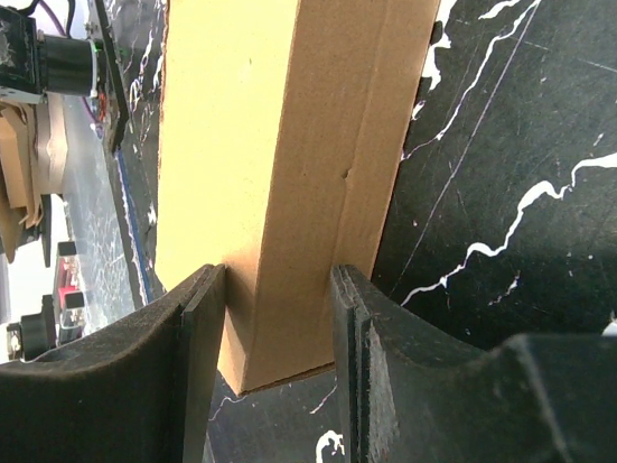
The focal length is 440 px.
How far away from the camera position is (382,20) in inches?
4.81

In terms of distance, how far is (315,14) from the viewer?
0.110m

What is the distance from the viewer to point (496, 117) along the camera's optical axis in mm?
119

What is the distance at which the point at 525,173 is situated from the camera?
113 mm

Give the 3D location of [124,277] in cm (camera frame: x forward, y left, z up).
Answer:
(49.3, 20.7, -5.2)

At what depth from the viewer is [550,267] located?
110 mm

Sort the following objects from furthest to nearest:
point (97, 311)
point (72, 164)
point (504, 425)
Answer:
point (72, 164)
point (97, 311)
point (504, 425)

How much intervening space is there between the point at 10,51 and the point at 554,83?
486 mm

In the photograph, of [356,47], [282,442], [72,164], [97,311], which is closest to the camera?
[356,47]

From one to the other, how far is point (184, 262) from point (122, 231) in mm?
339

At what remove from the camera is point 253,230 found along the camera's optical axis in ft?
0.427

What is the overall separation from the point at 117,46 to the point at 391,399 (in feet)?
1.627

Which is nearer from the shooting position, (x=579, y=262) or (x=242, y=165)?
(x=579, y=262)

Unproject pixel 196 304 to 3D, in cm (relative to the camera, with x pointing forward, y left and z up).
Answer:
(10.7, 2.7, -1.8)

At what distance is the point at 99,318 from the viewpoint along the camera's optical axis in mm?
678

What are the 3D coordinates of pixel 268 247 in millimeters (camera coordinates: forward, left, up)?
(128, 12, -5)

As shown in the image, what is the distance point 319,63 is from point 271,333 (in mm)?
82

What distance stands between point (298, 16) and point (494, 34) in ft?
0.175

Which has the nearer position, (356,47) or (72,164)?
(356,47)

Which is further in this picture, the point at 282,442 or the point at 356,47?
the point at 282,442

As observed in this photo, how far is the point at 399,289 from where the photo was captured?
15.3 cm

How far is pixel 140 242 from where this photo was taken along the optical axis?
0.429 metres

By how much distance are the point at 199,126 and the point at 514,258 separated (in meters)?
0.111
